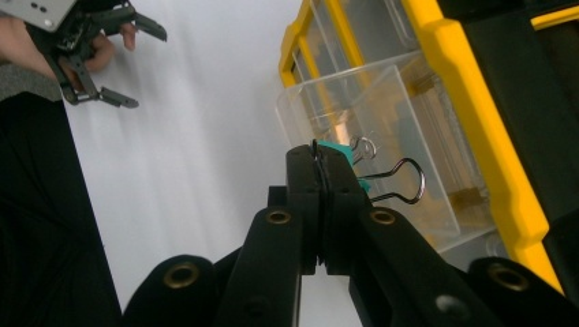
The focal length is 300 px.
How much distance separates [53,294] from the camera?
45.3 centimetres

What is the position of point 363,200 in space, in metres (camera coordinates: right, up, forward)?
(0.021, -0.011, 0.084)

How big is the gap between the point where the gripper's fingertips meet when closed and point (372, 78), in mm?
119

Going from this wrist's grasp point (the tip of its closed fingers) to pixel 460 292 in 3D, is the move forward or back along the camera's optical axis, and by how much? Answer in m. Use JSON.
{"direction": "back", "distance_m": 0.060}

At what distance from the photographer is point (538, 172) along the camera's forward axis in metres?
0.162

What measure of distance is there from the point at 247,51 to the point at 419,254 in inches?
18.51

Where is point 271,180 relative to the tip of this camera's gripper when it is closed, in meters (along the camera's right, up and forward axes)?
(-0.036, -0.019, 0.341)

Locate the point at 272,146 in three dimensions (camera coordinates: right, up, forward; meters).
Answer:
(-0.026, 0.026, 0.462)

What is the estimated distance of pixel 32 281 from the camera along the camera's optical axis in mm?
438

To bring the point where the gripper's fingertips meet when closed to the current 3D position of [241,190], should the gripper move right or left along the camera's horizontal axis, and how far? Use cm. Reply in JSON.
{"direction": "left", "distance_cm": 8.0}

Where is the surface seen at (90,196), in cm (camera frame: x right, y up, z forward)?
(-27.1, -4.6, 40.3)

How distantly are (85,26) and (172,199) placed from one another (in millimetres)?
235

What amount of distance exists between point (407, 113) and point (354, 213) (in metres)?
0.128

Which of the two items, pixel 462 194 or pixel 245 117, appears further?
pixel 245 117

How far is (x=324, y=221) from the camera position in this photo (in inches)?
3.46

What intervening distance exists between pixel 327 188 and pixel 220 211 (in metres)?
0.367

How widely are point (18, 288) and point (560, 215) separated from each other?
61.7 cm

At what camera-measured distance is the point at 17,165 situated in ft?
1.485

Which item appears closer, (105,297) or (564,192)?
(564,192)

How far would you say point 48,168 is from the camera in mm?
468

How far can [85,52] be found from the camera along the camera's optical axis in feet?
1.131

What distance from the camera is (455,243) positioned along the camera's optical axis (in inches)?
6.74

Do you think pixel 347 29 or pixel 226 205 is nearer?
pixel 347 29

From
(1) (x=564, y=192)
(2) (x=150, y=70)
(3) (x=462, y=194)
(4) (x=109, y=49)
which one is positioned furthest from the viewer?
(2) (x=150, y=70)

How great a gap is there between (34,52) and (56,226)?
0.917 feet

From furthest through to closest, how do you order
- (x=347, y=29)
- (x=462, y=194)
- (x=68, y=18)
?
(x=68, y=18) > (x=347, y=29) > (x=462, y=194)

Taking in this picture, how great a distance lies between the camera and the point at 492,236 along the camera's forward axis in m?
0.178
